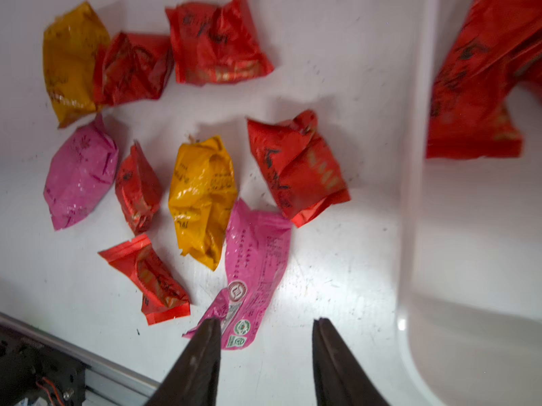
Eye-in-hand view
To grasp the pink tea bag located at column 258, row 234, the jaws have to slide left.
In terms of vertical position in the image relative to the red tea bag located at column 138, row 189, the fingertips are further down.
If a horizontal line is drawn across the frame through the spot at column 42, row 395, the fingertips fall above it.
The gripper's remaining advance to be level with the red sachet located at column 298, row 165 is 95 millimetres.
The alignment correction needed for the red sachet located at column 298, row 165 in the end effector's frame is 17 millimetres to the right and 37 millimetres up.
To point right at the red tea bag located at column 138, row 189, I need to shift 117 millimetres to the left and 10 millimetres up.
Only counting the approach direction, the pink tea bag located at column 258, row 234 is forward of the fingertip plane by 90 millimetres.
